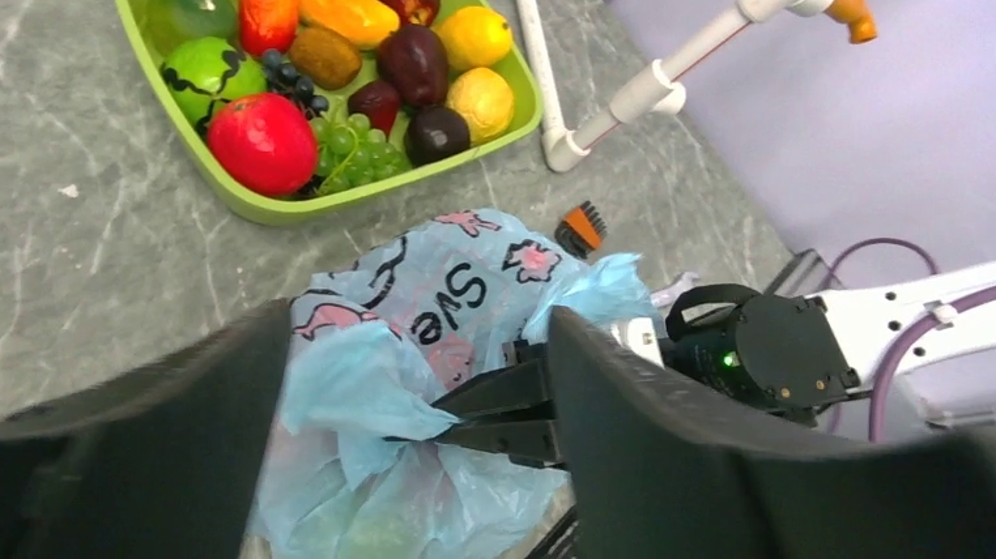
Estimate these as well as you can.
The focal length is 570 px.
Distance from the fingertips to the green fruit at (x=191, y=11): seventeen inches.
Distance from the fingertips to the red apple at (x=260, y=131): eleven inches.
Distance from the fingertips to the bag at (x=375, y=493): nine inches.
